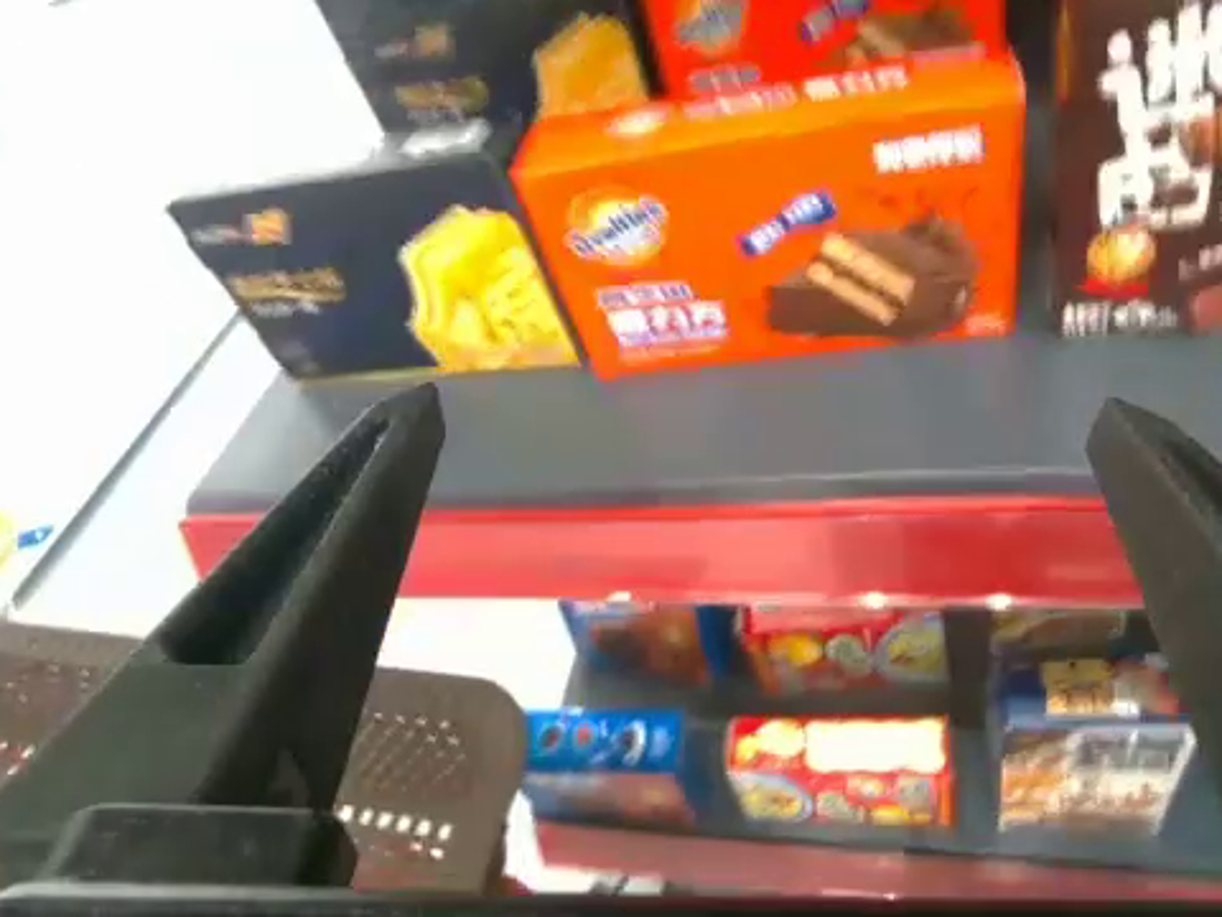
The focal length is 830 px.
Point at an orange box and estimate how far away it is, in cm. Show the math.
Pixel: (777, 220)
Opposite edges: (538, 242), (1019, 190)
Apparent size = √((1019 - 538)² + (242 - 190)²) = 484 px
Physical size ≈ 17.3 cm
Distance = focal length × physical size / apparent size = 830 × 17.3 / 484 = 29.7 cm
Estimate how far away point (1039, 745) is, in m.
0.492
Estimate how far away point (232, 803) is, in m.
0.069
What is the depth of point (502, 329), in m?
0.371
